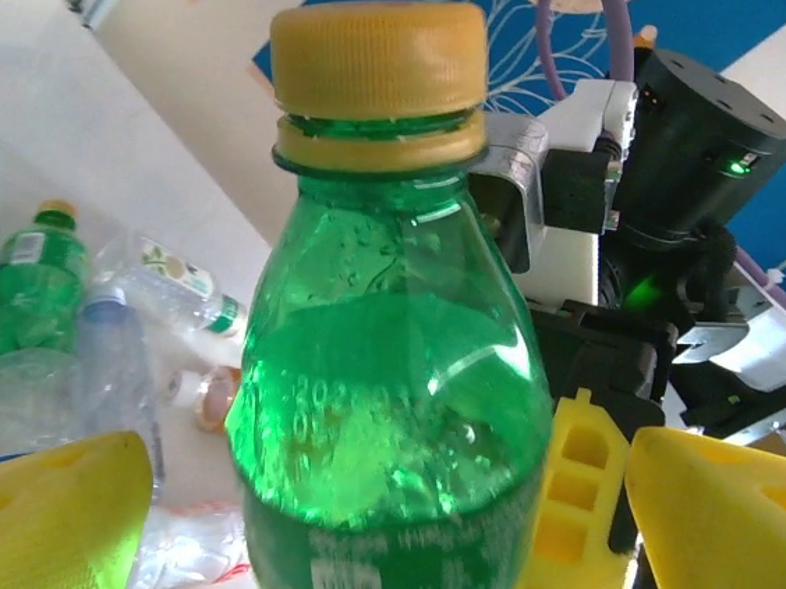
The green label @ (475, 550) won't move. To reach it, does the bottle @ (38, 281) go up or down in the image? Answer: Down
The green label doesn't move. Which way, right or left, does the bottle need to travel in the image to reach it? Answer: Right
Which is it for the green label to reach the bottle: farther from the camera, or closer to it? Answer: Farther
